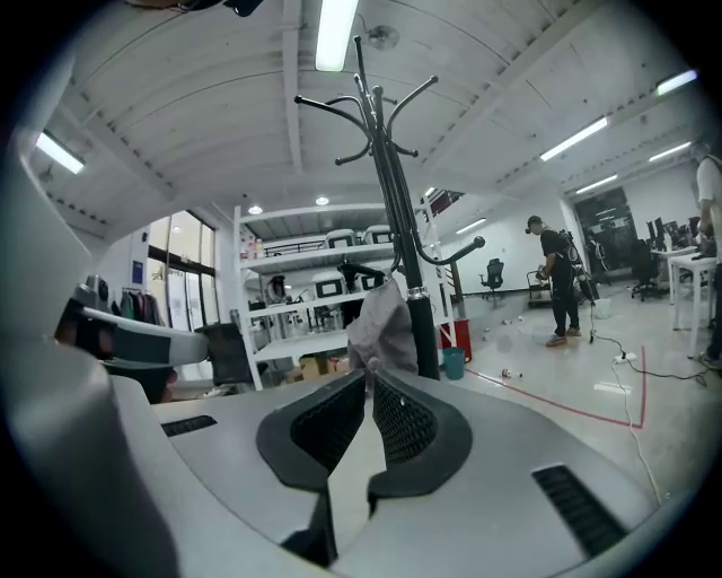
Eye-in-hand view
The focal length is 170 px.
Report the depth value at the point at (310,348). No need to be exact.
About 136 centimetres from the camera.
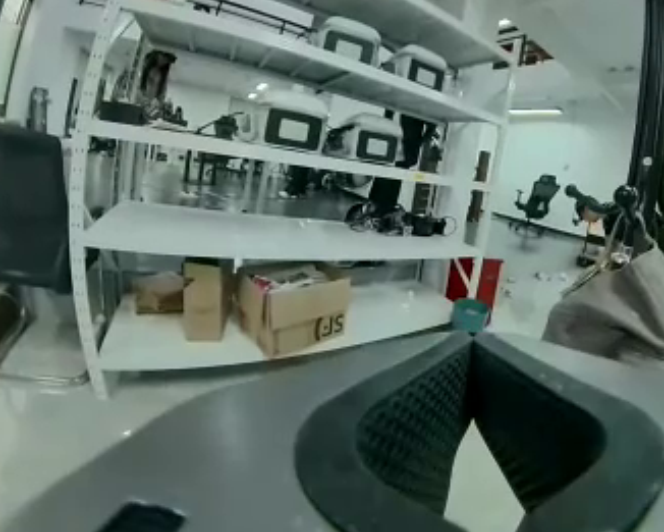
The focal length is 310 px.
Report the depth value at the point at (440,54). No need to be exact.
About 159 centimetres from the camera.
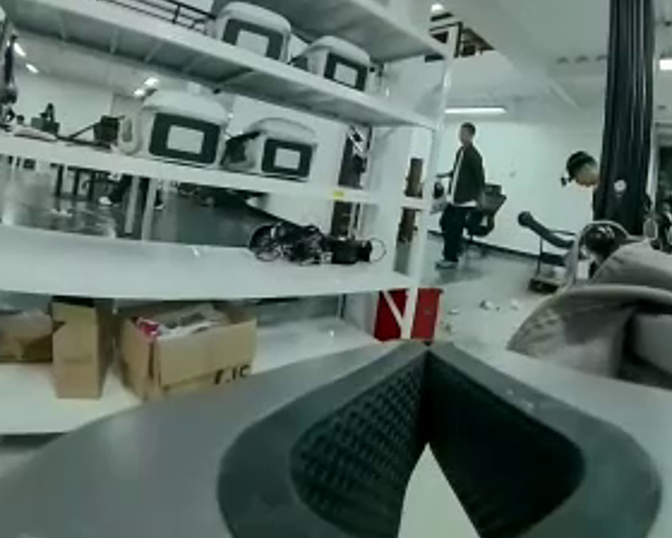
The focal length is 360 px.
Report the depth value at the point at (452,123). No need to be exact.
About 491 centimetres from the camera.
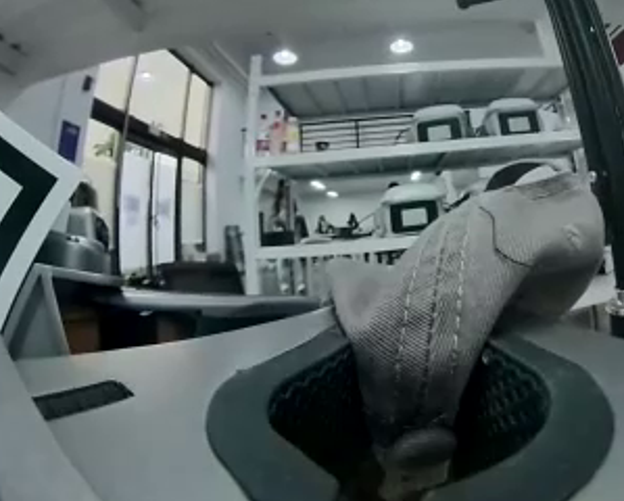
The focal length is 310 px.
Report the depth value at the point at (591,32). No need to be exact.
About 17 centimetres from the camera.
